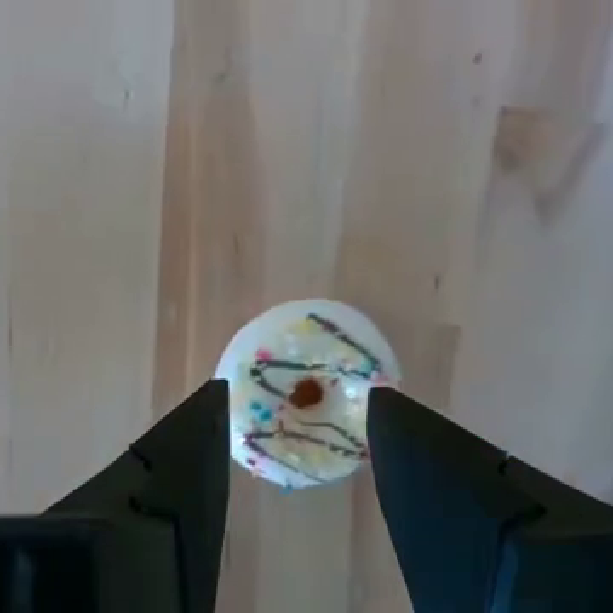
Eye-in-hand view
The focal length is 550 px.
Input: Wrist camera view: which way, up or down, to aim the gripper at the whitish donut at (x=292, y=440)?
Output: down
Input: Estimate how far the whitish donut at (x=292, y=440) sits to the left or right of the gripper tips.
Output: left by 0.2cm
